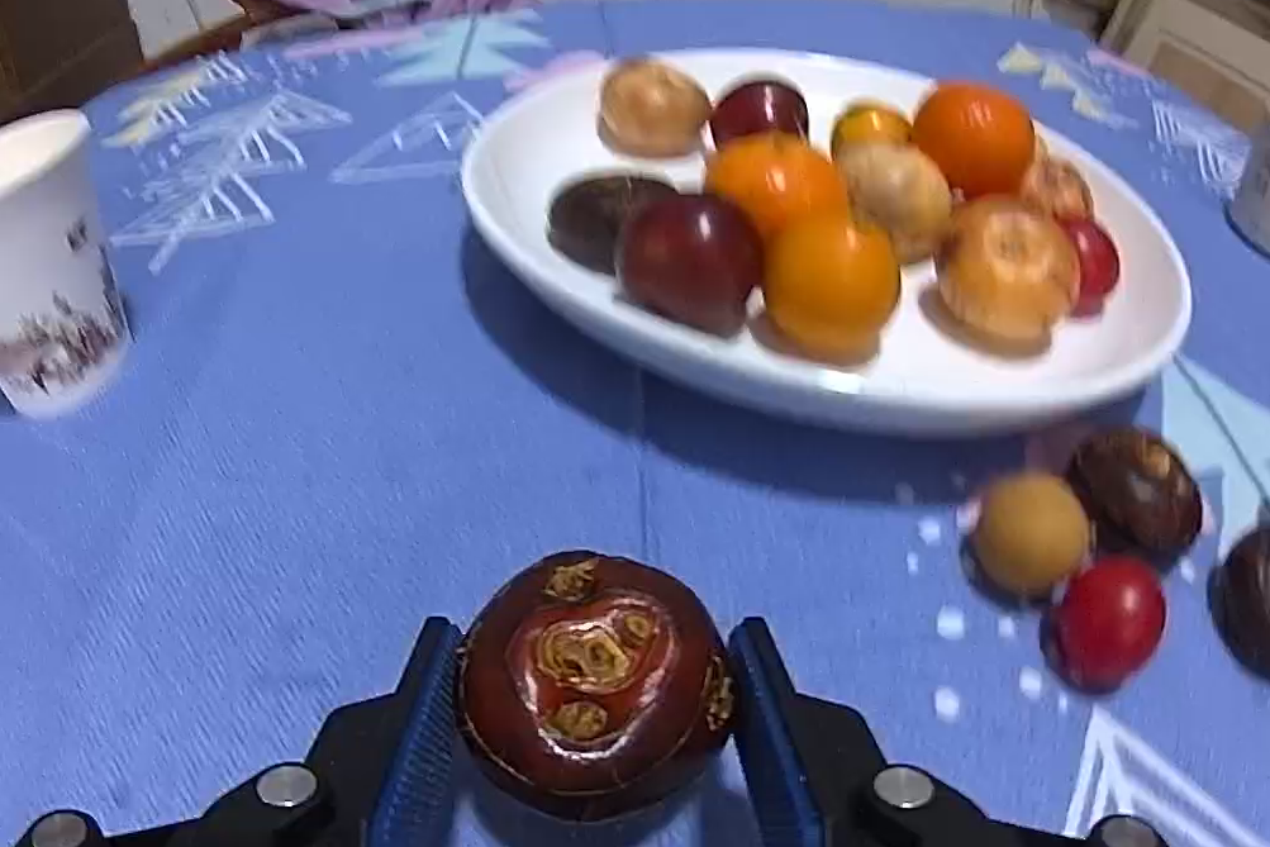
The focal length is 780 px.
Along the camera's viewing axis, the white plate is 286 millimetres out.
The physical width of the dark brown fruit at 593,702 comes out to 40 millimetres.
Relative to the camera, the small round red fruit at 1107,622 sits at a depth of 135 millimetres.
